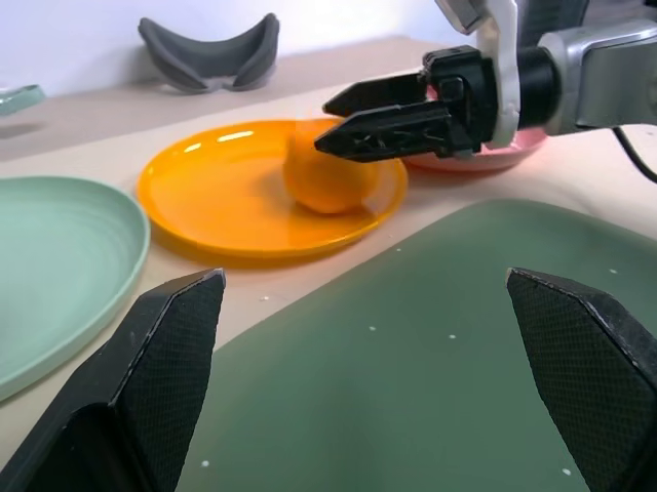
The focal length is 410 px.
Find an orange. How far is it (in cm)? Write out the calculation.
Location: (326, 183)
Edge pixels: (292, 133), (358, 207)
Apparent size = sqrt((358 - 292)^2 + (207 - 133)^2) = 99 px
Real size ≈ 6.7 cm
Distance = focal length * real size / apparent size = 410 * 6.7 / 99 = 27.7 cm
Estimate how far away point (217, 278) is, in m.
0.097
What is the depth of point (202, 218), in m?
0.280
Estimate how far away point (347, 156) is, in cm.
25.1
